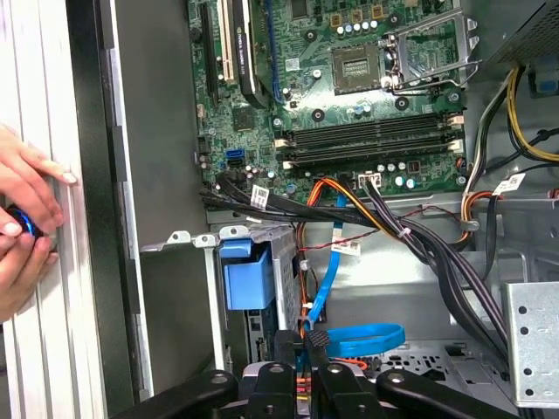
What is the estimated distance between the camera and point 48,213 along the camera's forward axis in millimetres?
378

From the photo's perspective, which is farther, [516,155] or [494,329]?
[516,155]

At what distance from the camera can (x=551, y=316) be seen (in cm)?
16.1

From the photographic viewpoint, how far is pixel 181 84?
31.8cm

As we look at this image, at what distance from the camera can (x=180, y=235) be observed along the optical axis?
200 millimetres

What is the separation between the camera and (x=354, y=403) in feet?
0.297

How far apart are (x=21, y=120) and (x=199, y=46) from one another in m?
0.246

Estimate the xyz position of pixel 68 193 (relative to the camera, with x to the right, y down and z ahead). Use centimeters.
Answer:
(-24.4, -2.3, 40.2)

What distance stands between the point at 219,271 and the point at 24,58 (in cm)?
39.9

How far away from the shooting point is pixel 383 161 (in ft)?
1.006

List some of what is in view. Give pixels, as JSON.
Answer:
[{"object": "flat blue disk wire", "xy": [362, 336]}]

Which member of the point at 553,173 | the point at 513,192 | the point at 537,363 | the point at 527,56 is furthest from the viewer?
the point at 553,173

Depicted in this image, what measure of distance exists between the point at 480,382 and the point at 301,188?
0.213 meters

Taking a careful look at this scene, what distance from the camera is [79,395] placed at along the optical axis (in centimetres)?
40.8

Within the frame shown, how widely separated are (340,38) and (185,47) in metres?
0.149

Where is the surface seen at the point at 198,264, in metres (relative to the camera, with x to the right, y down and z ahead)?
(-0.075, 0.048, 0.330)

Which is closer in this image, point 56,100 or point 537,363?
point 537,363

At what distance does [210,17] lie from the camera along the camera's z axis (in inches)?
13.11
